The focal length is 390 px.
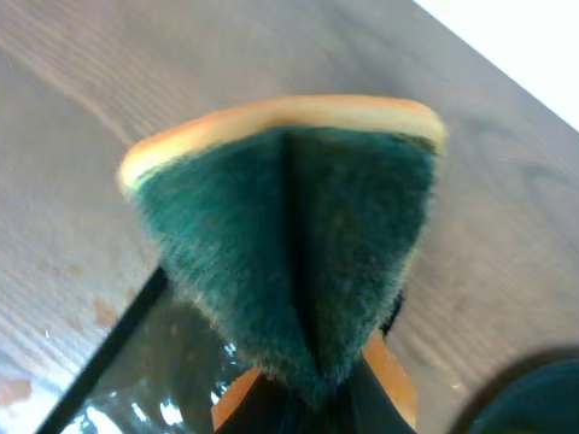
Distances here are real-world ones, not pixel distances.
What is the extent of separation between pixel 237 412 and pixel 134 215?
0.324 m

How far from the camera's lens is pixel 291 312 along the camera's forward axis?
0.223ft

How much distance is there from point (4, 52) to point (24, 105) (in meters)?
0.056

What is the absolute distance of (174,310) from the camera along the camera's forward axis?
34.0 centimetres

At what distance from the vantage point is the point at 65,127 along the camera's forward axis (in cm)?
36.6

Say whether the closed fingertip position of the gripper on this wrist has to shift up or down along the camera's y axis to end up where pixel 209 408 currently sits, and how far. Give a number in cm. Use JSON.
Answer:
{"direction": "down", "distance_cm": 12.4}

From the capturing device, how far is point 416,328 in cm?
36.8

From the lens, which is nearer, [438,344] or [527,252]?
[438,344]

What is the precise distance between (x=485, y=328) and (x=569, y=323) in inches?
4.02

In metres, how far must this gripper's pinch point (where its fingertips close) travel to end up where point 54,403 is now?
0.310

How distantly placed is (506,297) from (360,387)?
388 millimetres

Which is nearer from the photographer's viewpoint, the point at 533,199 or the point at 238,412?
the point at 238,412

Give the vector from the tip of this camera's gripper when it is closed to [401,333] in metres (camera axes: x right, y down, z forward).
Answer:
(0.100, 0.077, 0.270)

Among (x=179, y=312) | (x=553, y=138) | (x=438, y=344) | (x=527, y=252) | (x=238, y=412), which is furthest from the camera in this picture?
(x=553, y=138)

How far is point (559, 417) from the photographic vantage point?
14.19 inches

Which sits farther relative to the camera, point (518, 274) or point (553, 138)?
point (553, 138)

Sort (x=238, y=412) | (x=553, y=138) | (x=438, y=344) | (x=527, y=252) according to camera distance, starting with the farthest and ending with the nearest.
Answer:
1. (x=553, y=138)
2. (x=527, y=252)
3. (x=438, y=344)
4. (x=238, y=412)

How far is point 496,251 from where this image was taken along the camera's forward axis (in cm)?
39.9

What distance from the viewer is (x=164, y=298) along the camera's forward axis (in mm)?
340

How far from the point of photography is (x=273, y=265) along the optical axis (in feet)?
0.221

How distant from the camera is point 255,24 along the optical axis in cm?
42.0

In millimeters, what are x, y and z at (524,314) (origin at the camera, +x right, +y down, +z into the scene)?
(243, 101, 387)

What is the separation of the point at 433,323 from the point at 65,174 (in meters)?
0.365

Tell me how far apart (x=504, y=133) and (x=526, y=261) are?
0.148 m

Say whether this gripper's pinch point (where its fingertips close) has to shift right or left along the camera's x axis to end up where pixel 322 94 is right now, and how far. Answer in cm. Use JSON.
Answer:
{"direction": "right", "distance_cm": 3.0}

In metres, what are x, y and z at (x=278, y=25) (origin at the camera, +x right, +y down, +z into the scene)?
(-0.012, -0.206, 0.423)

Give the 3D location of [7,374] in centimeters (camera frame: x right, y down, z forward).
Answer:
(-21.7, 12.2, 31.6)
